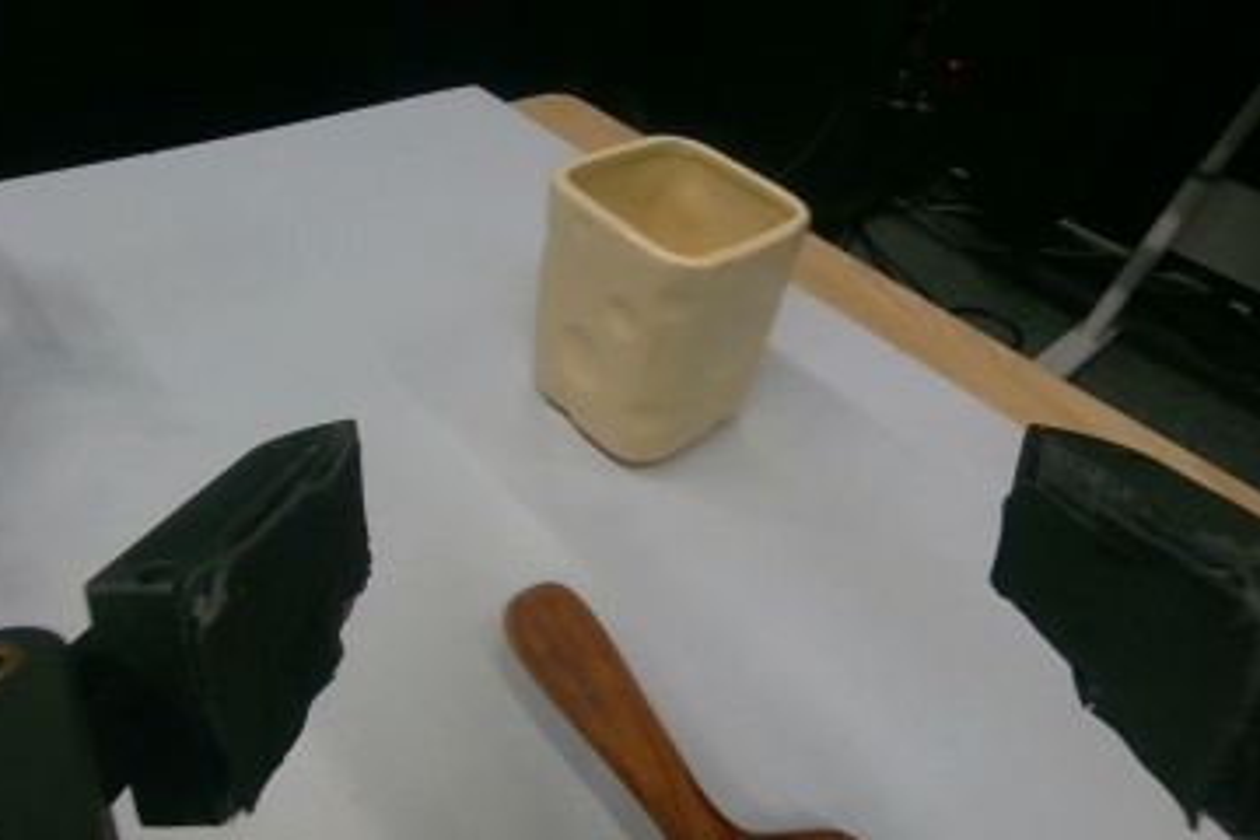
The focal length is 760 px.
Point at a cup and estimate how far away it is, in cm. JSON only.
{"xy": [673, 229], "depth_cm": 34.2}
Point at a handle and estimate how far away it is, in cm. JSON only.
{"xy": [565, 652], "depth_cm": 25.2}
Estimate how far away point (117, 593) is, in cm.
5.9
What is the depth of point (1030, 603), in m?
0.085
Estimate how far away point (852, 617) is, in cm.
29.8
